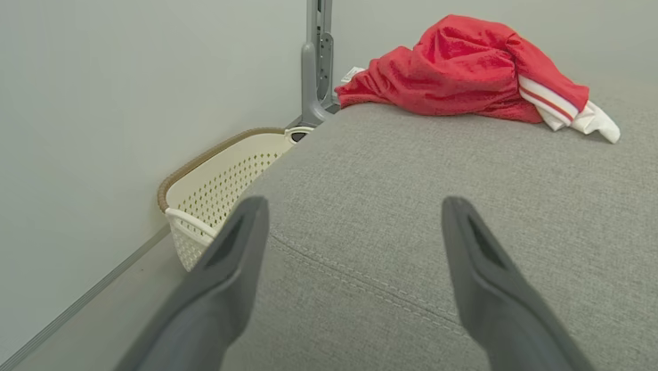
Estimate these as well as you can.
Guess how far pixel x=100, y=91 is from the lens. [cm]
Depth: 51.0 centimeters.
If I'm looking through this camera, how far away is pixel x=304, y=210, in cm?
Close to 32.6 centimeters.
If you stretched a string from pixel x=365, y=106 straight to pixel x=37, y=6, how long would it be, in cm?
The distance is about 33.7 centimeters.
What's the distance from my viewpoint to pixel x=365, y=106, in cm?
It's about 46.2 centimeters away.
hey which is further back, pixel x=572, y=190 or pixel x=37, y=6
Pixel x=37, y=6 is farther.
Length of the straight line joining pixel x=304, y=210 and pixel x=572, y=190, in cm?
It's about 20.2 centimeters.
